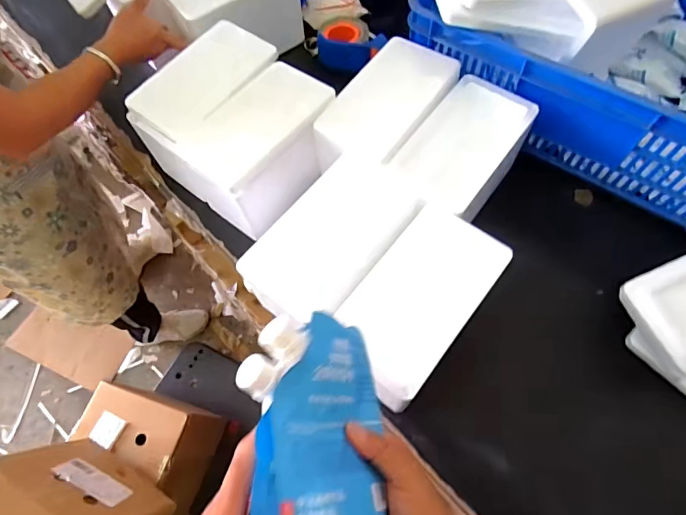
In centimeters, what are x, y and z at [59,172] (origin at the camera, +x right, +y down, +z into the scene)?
(-54.7, -16.4, 81.9)

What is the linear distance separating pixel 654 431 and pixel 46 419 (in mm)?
1597

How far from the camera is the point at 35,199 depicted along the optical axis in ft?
2.551

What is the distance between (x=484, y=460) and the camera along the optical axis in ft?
1.865

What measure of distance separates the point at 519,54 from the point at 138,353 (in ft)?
4.566

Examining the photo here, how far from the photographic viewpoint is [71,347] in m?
1.453

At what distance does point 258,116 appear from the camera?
0.624m

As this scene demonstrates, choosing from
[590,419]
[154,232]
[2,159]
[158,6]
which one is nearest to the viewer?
[590,419]

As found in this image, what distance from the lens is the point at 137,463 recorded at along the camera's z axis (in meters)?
0.879

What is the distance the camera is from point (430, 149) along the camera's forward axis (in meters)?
0.593

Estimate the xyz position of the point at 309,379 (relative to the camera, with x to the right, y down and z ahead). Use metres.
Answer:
(-0.025, 0.092, 0.319)

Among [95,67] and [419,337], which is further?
[95,67]

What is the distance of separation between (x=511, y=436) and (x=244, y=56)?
0.674 meters

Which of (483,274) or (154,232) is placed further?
(154,232)

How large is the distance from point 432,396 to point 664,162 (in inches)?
18.14

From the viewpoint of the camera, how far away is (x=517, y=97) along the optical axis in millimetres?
626

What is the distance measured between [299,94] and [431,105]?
193 mm

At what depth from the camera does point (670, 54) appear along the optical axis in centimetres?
72.3

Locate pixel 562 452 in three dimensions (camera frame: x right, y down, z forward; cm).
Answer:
(28.0, 24.8, 54.2)

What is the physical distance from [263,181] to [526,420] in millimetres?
485

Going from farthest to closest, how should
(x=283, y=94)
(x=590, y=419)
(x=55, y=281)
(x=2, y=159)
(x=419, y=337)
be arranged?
(x=55, y=281) > (x=2, y=159) > (x=283, y=94) > (x=590, y=419) > (x=419, y=337)

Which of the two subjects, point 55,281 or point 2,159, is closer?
point 2,159

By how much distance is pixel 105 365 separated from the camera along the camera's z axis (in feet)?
4.665
